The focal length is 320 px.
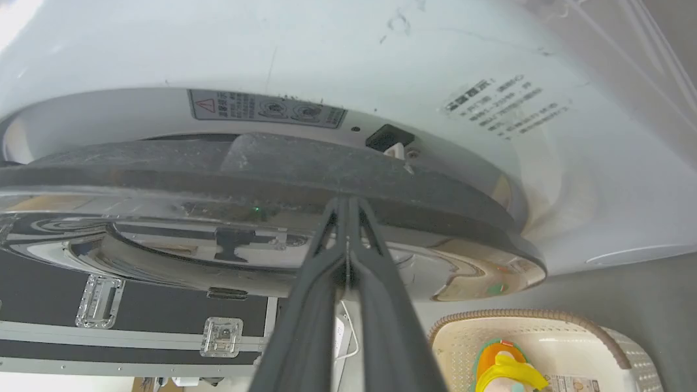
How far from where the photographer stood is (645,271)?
43.9cm

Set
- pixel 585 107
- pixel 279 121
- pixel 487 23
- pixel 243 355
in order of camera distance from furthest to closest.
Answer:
1. pixel 243 355
2. pixel 279 121
3. pixel 585 107
4. pixel 487 23

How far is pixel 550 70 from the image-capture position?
10.9 cm

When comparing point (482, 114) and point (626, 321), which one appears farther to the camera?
point (626, 321)

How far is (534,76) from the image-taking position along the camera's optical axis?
112 mm

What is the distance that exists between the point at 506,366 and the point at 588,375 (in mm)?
114

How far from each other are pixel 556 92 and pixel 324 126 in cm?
10.2

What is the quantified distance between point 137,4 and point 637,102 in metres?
0.18

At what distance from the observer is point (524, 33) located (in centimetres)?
9.6

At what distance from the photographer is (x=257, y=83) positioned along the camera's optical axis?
122 millimetres

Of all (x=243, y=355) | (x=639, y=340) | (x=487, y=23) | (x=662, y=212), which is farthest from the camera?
(x=243, y=355)

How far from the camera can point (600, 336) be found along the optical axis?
34.4 cm

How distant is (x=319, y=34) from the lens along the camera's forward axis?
10.0cm

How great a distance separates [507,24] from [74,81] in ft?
0.53

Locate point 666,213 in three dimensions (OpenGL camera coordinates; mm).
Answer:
(223, -12, -222)

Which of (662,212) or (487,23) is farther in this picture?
(662,212)

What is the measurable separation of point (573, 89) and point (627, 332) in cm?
49.2

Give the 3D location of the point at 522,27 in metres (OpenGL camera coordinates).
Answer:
(0.052, 0.051, -0.094)

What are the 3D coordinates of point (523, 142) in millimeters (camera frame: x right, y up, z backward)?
(82, 25, -150)

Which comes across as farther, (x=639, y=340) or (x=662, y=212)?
(x=639, y=340)

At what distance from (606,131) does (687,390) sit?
46.6 cm

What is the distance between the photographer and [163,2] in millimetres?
92

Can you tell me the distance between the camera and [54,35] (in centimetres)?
10.3
